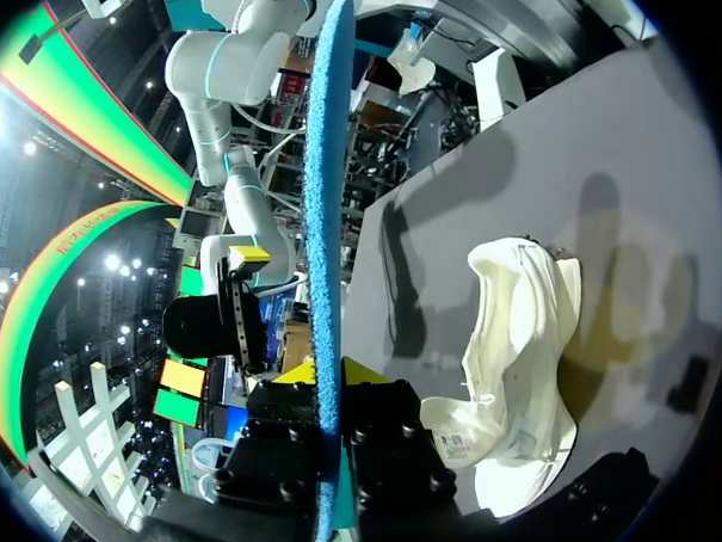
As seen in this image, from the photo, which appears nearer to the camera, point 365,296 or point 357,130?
point 365,296

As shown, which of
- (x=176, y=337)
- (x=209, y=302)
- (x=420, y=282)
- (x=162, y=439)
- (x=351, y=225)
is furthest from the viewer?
(x=162, y=439)

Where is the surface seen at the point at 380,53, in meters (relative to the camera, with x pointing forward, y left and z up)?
(1.778, -0.233, 2.114)

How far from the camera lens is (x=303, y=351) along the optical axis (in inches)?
115.67

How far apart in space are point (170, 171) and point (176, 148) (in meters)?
0.87

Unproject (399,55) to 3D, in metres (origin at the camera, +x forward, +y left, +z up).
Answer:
(1.604, -0.378, 1.885)

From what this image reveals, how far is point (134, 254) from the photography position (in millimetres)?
4293

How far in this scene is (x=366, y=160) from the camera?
256.3 centimetres

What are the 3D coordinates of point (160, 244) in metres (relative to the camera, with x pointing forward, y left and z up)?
(5.326, 5.490, 0.720)

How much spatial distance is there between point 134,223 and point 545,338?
628.9cm

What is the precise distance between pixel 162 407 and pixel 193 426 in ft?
3.54

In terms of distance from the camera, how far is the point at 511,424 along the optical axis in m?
0.14

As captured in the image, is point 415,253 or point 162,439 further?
point 162,439

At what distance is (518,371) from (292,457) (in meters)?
0.16

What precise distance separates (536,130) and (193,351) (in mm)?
504

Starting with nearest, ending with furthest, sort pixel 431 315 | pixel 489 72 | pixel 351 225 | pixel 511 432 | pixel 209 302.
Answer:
pixel 511 432
pixel 209 302
pixel 431 315
pixel 489 72
pixel 351 225

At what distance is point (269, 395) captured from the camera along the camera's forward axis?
75 millimetres

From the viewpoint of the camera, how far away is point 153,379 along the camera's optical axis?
514.2cm

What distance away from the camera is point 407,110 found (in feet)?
9.04

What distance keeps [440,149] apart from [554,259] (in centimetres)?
192.2

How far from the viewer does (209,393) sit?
18.726 ft

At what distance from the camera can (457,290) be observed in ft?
1.28

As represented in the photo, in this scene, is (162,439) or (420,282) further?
(162,439)
